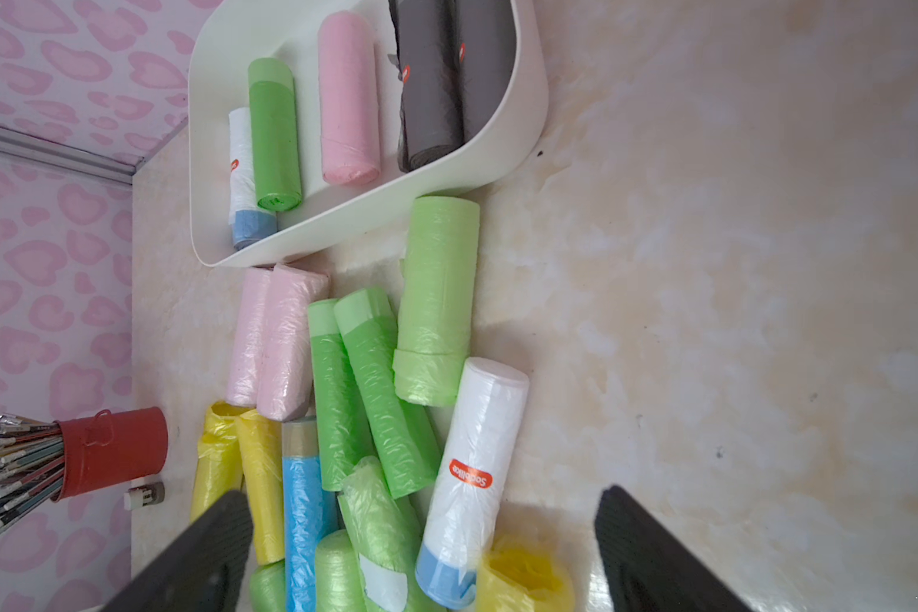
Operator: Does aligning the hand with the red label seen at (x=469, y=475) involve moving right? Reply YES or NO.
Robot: YES
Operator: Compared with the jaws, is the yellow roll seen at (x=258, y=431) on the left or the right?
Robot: Left
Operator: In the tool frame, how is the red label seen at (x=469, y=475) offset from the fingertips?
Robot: Right: 3.3 cm; down: 12.3 cm; forward: 11.2 cm
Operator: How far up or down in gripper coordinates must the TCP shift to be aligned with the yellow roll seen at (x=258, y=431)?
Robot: Down: 20.0 cm
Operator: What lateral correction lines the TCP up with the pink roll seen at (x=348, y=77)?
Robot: Left: 6.0 cm
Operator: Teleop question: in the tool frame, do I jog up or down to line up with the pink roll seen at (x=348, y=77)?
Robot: Up
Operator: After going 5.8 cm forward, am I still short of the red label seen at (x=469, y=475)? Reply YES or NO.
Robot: YES
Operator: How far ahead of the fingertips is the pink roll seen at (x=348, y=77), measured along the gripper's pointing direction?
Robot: 31.0 cm
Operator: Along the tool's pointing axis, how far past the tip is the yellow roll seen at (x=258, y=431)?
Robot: 22.2 cm
